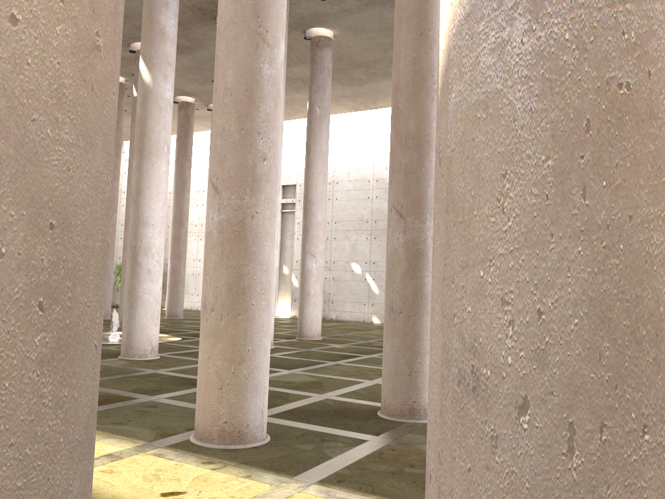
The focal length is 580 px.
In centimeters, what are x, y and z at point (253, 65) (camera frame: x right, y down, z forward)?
(-87, -204, 637)

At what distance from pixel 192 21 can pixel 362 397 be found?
50.1ft

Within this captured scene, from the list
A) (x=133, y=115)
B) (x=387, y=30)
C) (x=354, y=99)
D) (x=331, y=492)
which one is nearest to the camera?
(x=331, y=492)

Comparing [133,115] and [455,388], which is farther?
[133,115]

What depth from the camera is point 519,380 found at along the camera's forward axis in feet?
5.08

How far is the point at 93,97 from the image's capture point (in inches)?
78.8

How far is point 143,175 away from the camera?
12.8m

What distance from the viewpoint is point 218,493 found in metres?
4.76

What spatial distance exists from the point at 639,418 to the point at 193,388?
871 centimetres

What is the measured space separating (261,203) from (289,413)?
313 cm

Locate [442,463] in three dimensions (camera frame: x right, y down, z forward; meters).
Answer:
(0.33, 0.64, 1.73)

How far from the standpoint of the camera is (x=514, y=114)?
161 cm

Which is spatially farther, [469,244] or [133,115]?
[133,115]

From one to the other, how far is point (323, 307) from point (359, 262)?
10.3ft

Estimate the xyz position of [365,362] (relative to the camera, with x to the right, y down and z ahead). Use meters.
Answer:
(0.79, 2.68, 13.69)

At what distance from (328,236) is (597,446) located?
95.8ft

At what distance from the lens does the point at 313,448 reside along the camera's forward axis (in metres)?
6.19

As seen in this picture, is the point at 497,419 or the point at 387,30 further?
the point at 387,30

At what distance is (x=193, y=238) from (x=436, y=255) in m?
34.7

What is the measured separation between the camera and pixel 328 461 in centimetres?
575

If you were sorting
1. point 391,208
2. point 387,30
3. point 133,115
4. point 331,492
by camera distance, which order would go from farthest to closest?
1. point 133,115
2. point 387,30
3. point 391,208
4. point 331,492

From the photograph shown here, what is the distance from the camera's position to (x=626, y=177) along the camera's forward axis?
1520 millimetres

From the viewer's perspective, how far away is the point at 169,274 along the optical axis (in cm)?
2695
